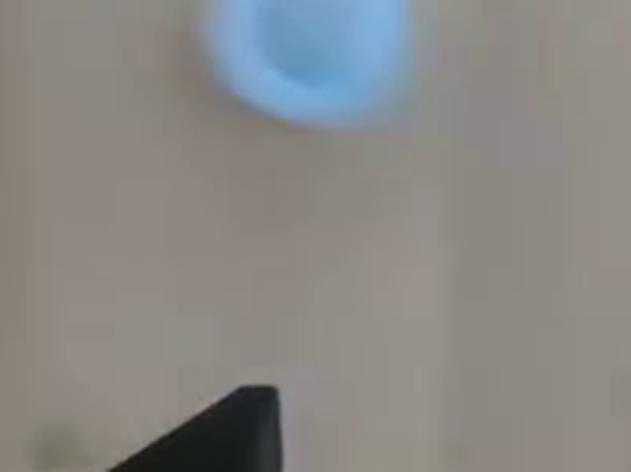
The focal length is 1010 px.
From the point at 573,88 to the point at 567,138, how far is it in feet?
0.038

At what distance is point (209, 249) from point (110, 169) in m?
0.028

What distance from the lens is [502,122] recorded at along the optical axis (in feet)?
0.761

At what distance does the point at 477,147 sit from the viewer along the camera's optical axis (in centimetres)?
23.2

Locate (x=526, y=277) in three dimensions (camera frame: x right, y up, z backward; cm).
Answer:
(5.1, -1.0, -23.9)

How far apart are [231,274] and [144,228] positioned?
0.86 inches

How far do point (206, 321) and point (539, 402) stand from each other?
8.3 centimetres

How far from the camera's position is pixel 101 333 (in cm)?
23.2

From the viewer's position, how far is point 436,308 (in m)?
0.238

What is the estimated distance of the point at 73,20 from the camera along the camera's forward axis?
220 mm

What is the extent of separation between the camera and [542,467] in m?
0.247

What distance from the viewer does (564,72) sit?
231 millimetres

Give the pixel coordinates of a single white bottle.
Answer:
(312, 23)

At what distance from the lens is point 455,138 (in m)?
0.232

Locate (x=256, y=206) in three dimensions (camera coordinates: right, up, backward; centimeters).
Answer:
(-1.3, 0.6, -23.0)
